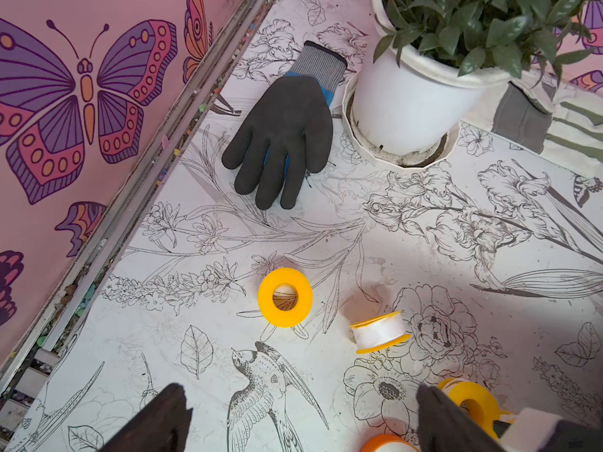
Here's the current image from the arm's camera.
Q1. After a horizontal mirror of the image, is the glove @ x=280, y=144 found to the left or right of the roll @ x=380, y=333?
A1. right

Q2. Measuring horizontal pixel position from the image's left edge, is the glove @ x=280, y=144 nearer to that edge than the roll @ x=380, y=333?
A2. yes

